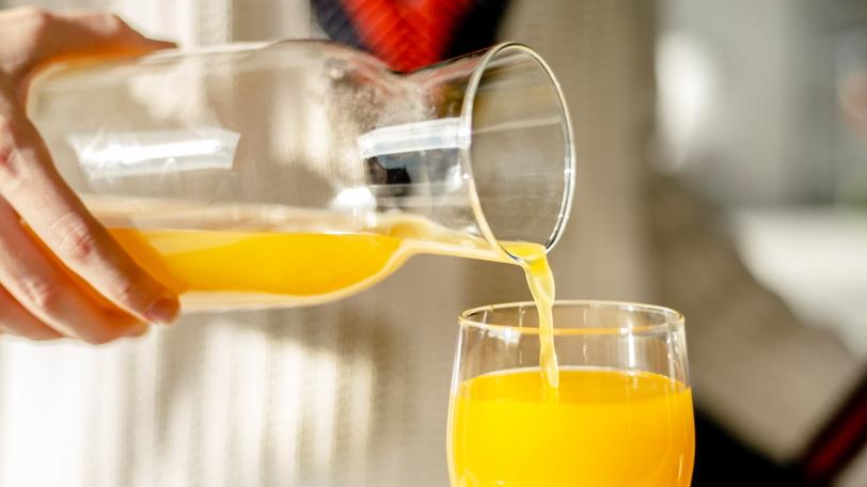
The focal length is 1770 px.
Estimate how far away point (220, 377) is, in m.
0.925
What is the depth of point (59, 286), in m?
0.672
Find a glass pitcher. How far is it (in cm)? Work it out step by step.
Location: (310, 165)
Opposite edges: (53, 156), (570, 169)
Size in the image = √((570 - 53)² + (169 - 156)²) = 517 px
Real size ≈ 19.5 cm
Depth = focal length × real size / size in the image = 1770 × 19.5 / 517 = 66.8 cm
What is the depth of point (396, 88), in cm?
64.8
